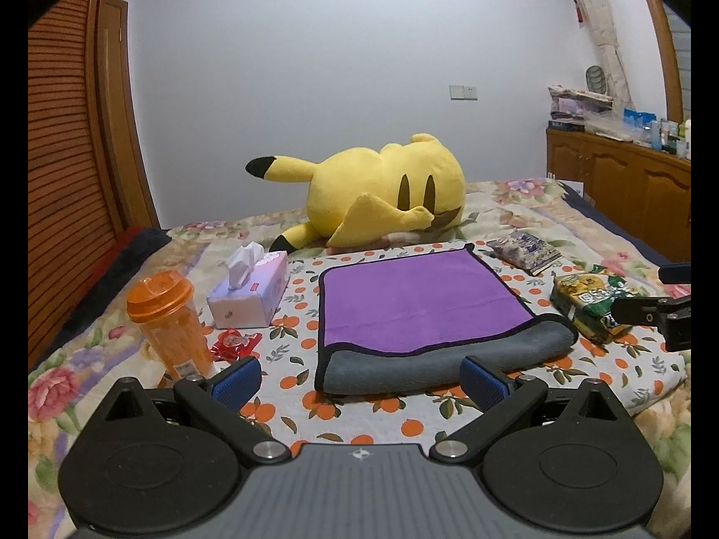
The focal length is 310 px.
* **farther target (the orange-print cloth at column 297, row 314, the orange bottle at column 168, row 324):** The orange-print cloth.
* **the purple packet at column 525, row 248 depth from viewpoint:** 511 mm.
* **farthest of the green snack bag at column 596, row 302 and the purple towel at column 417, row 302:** The purple towel.
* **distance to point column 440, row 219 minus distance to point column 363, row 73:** -711 mm.
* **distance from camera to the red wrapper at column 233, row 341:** 386 mm.
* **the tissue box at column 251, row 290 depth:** 417 mm.
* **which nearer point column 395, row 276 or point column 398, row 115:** Point column 395, row 276.
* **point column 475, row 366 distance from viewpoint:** 124 mm.
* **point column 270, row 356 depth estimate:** 378 mm.
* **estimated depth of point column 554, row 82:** 1395 mm.
